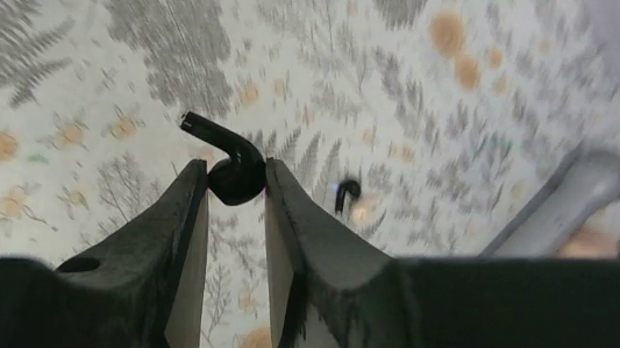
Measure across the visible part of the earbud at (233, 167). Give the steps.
Actual size ≈ 2.5 cm
Opposite edges: (212, 121), (249, 200)
Size in pixels = √((249 - 212)² + (200 - 121)²) = 87 px
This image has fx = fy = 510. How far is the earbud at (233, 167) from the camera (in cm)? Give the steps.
Distance = focal length × actual size / size in pixels = 510 × 2.5 / 87 = 14.7 cm
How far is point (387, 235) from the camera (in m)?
0.416
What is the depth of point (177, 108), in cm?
36.2
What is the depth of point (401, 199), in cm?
42.4
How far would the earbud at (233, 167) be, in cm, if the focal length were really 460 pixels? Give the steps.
Distance = focal length × actual size / size in pixels = 460 × 2.5 / 87 = 13.2 cm
